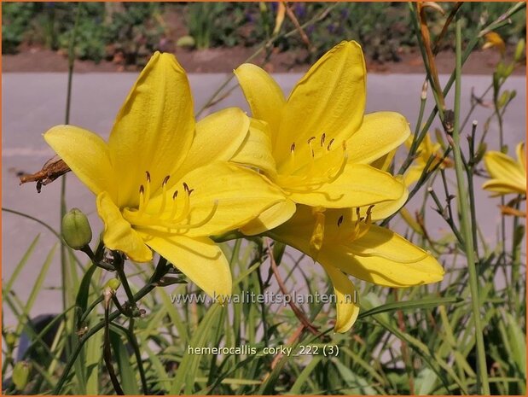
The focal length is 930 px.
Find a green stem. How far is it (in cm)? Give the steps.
Pixel: (466, 221)
Endpoints: (458, 16), (481, 393)
Size in pixels = √((481 − 458)² + (393 − 16)²) = 378 px
Physical size ≈ 14.5 cm
Distance = focal length × physical size / size in pixels = 930 × 14.5 / 378 = 35.7 cm
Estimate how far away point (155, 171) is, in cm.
34.7
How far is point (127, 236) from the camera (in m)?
0.315
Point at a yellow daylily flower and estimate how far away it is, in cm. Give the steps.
Pixel: (169, 177)
Endpoints: (121, 108), (230, 291)
Size in pixels = √((230 − 121)² + (291 − 108)²) = 213 px
Physical size ≈ 7.6 cm
Distance = focal length × physical size / size in pixels = 930 × 7.6 / 213 = 33.2 cm
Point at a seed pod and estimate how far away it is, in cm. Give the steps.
Pixel: (76, 229)
Endpoints: (73, 208), (79, 248)
Size in pixels = √((79 − 73)² + (248 − 208)²) = 40 px
Physical size ≈ 1.4 cm
Distance = focal length × physical size / size in pixels = 930 × 1.4 / 40 = 32.5 cm
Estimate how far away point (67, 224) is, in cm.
32.1
